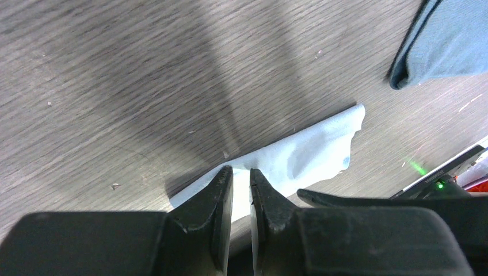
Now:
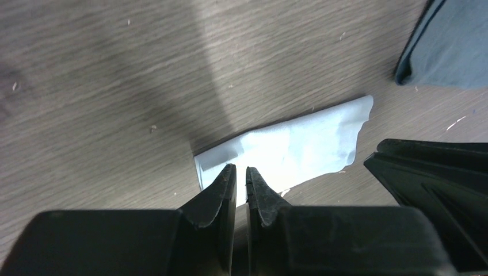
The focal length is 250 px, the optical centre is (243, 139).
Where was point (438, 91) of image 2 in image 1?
[446, 78]
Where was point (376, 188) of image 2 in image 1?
[379, 177]
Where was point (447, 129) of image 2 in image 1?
[459, 111]
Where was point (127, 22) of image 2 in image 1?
[49, 103]
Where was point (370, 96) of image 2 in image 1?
[361, 105]
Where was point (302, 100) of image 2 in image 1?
[281, 125]
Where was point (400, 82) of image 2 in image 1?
[396, 85]
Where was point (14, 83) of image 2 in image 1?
out of view
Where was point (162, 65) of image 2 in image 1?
[106, 132]
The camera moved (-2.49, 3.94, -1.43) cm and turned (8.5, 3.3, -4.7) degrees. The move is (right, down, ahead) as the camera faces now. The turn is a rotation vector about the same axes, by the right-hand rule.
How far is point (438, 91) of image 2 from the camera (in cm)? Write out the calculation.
Match in image 1: (446, 78)
Lens distortion: small
Without the rotation = (446, 78) rotated by (-8.5, -3.3, 4.7) degrees = (422, 133)
Disparity in y = 133 - 91 = 42 px
Pixels from centre = 133 - 139 = -6 px
Depth = (focal length × move down - pixels from centre × move ahead) / disparity = (250 × 3.94 - (-6) × (-1.43)) / 42 = (985 - 8.58) / 42 = 976.42 / 42 = 23.2 cm
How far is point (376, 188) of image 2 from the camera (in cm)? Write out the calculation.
Match in image 1: (379, 177)
Lens distortion: small
Without the rotation = (379, 177) rotated by (-8.5, -3.3, 4.7) degrees = (360, 225)
Disparity in y = 225 - 188 = 37 px
Pixels from centre = 225 - 139 = 86 px
Depth = (focal length × move down - pixels from centre × move ahead) / disparity = (250 × 3.94 - 86 × (-1.43)) / 37 = (985 - (-122.98)) / 37 = 1107.98 / 37 = 29.9 cm
